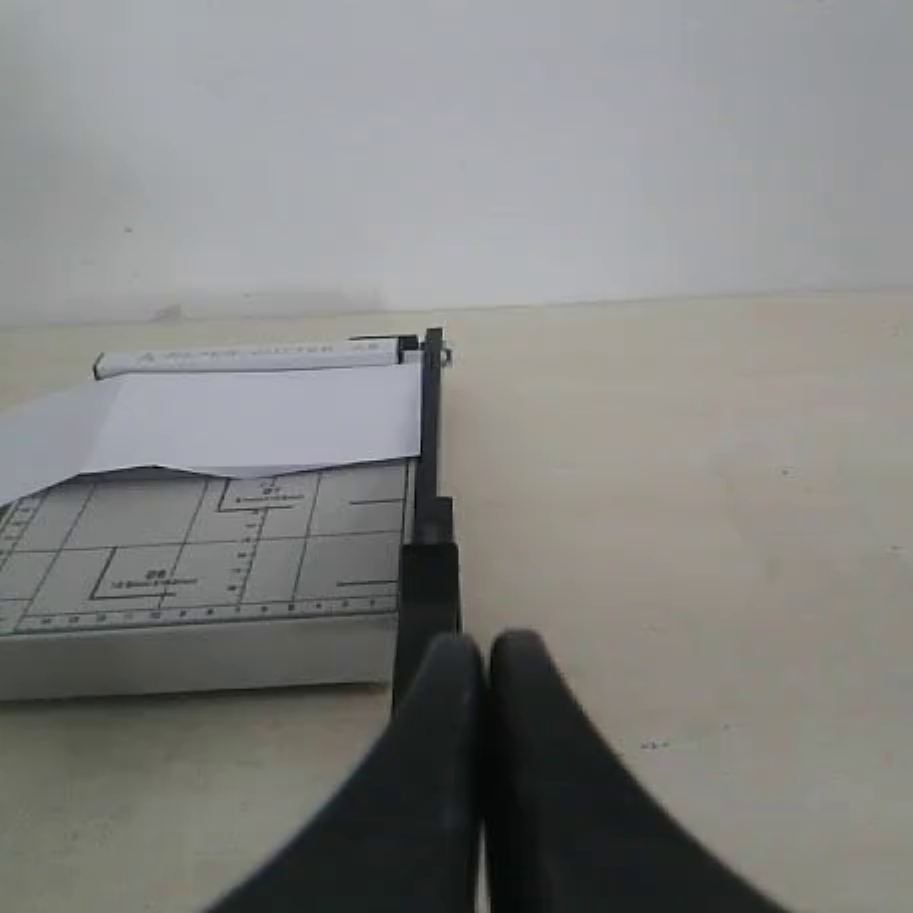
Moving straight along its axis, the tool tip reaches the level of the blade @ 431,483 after 308 mm.
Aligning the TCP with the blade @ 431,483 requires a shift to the left.
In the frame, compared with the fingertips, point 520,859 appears lower.
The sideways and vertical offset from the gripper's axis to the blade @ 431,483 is 21 mm left and 99 mm down.
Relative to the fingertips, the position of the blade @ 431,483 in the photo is higher.
